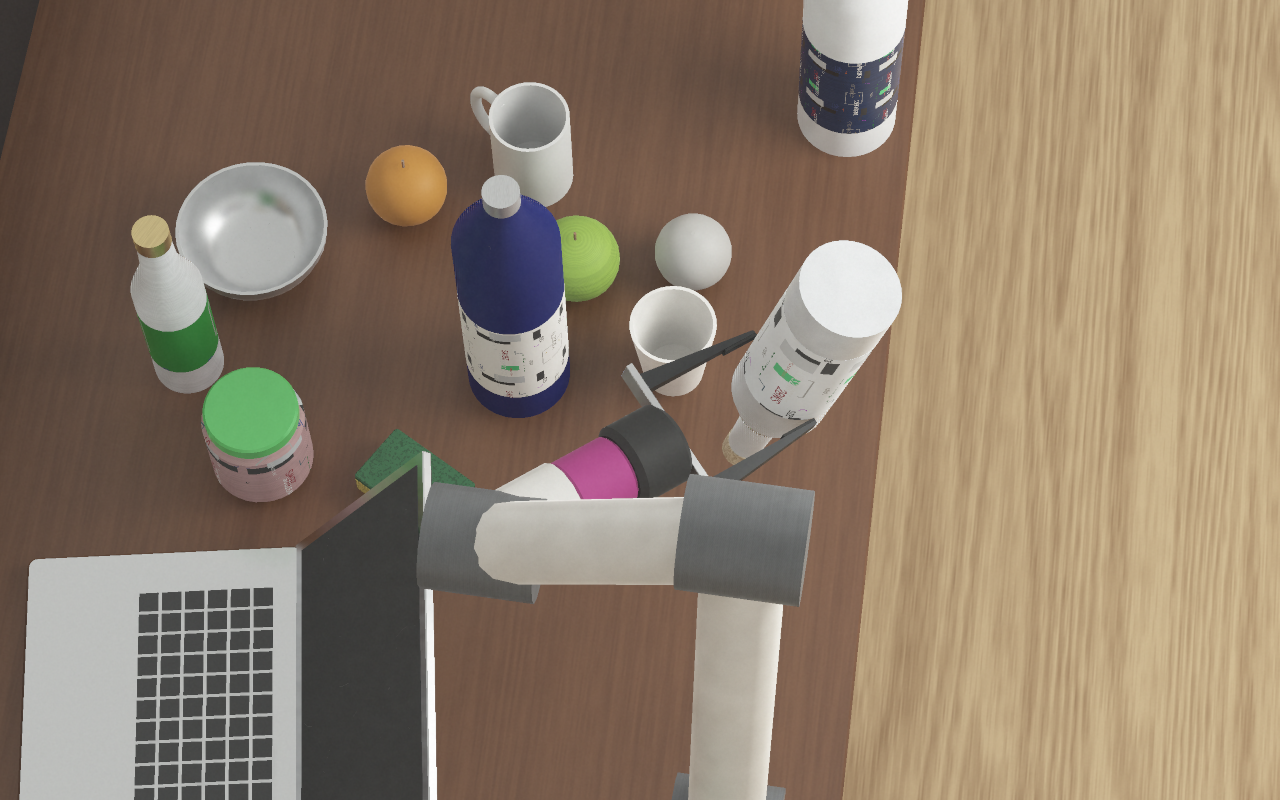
the bottle at pixel <174, 311>–the jar at pixel <257, 434> distance (metres): 0.12
distance camera to the bottle at pixel <174, 311> (metres): 2.68
depth at the jar at pixel <257, 434> (metres): 2.69
the ball at pixel <693, 251> depth from viewpoint (metres): 2.80
depth order the surface at <1133, 509> vs the cup at pixel <672, 332> - farther: surface at <1133, 509>
